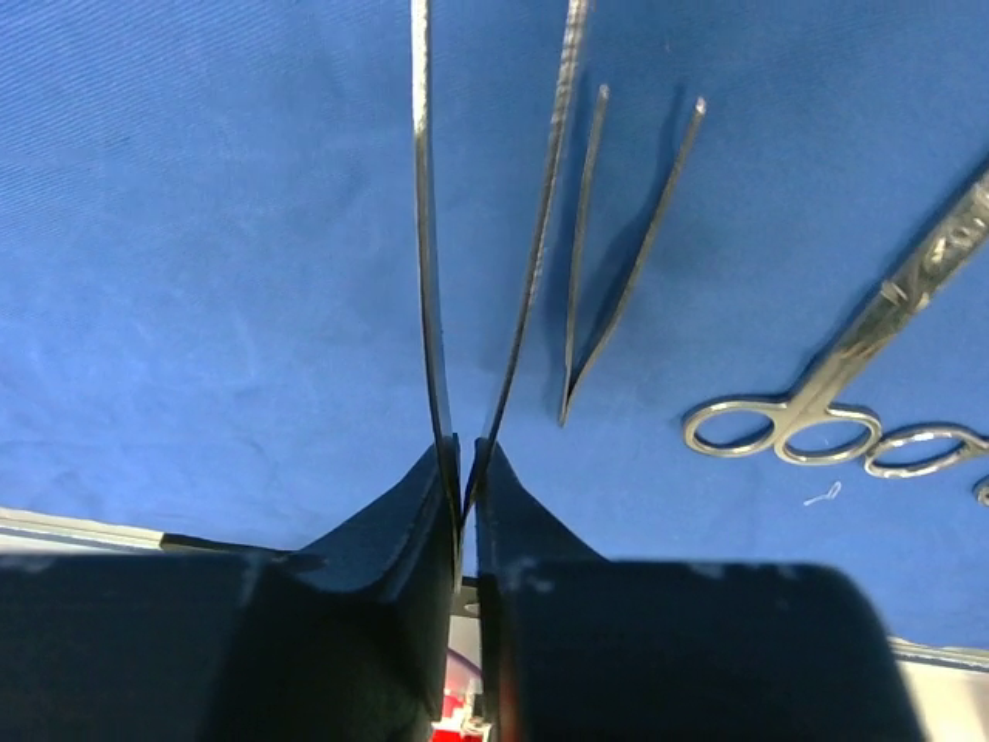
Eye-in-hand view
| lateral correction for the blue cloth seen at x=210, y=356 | left |
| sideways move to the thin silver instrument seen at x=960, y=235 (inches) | 3.5 right |
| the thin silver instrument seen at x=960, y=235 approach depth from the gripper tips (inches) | 0.3 |
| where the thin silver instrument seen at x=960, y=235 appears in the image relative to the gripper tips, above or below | above |
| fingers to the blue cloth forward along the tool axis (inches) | 1.2 |
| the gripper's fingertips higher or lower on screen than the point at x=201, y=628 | higher |
